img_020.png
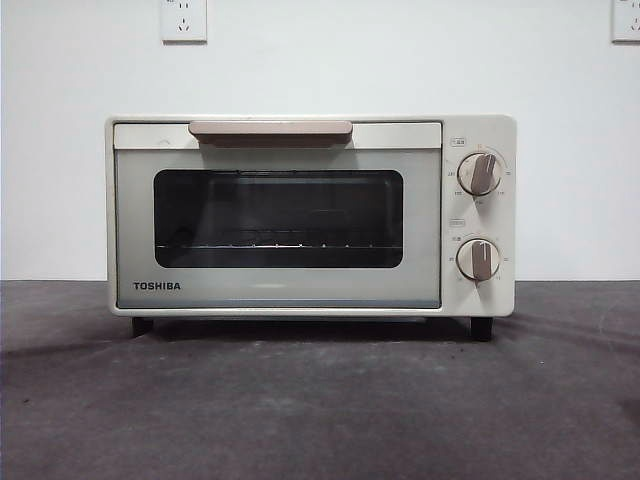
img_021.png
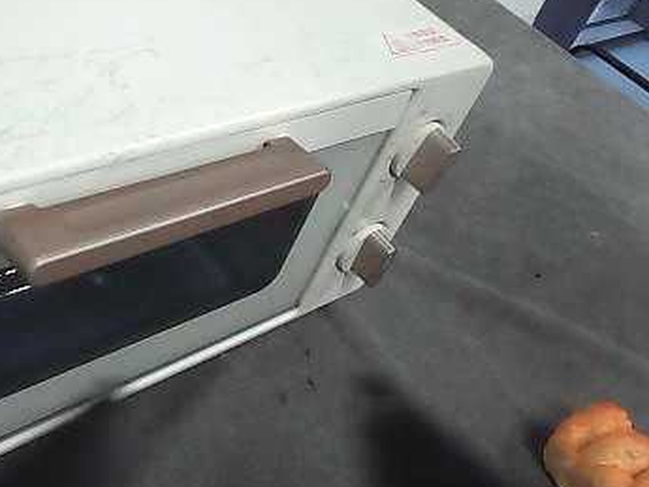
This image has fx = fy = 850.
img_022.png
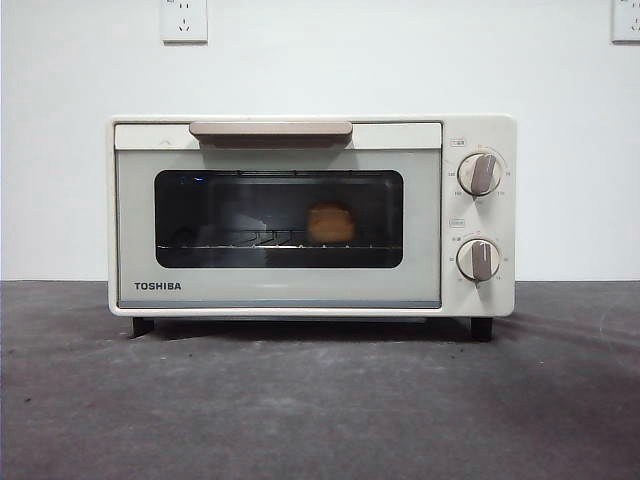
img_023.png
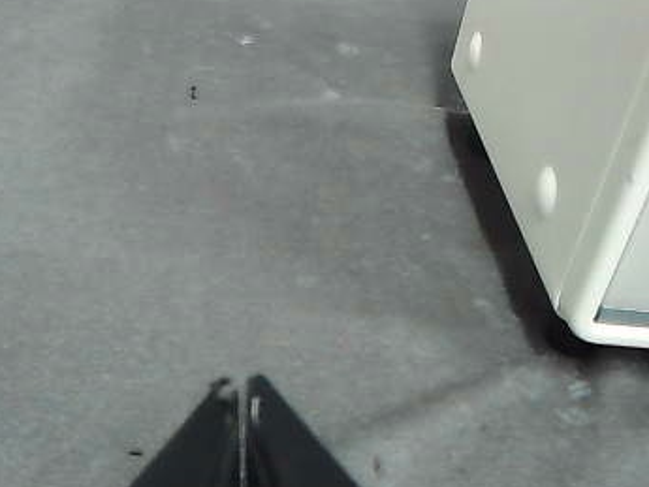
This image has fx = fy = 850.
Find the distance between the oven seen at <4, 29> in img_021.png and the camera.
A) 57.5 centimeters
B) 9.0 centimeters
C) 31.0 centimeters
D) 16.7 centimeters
C)

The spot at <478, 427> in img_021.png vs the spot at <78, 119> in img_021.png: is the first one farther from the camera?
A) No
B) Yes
B)

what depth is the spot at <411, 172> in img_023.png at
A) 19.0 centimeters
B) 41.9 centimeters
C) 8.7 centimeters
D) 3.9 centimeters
B)

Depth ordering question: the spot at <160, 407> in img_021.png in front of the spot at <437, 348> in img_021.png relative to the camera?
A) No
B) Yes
B)

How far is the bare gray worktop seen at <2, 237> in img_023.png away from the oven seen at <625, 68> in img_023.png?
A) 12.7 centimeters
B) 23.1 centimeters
B)

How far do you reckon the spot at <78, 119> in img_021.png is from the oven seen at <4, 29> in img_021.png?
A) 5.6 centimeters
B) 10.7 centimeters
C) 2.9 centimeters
A)

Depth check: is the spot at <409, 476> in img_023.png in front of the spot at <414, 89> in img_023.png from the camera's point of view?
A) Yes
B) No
A)

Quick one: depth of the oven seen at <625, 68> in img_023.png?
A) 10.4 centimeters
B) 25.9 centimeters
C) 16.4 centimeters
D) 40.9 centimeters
B)

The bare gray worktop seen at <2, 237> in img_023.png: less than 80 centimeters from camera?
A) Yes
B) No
A)

